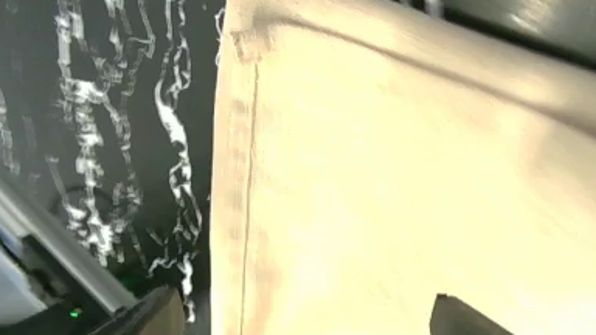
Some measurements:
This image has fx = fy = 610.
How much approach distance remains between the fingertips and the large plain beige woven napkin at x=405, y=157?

0.09 m

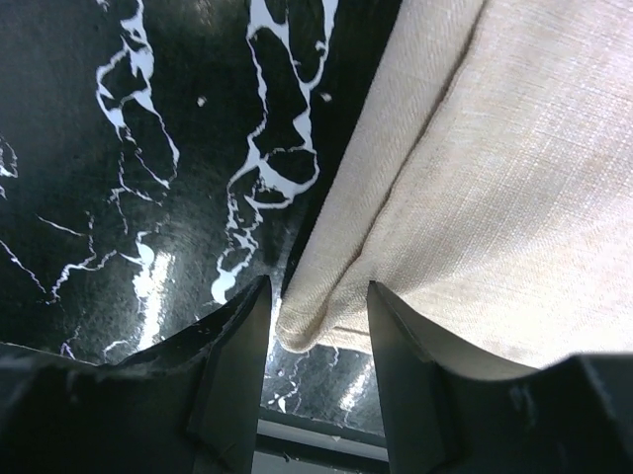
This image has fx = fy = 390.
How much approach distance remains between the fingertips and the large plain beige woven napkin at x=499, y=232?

0.01 m

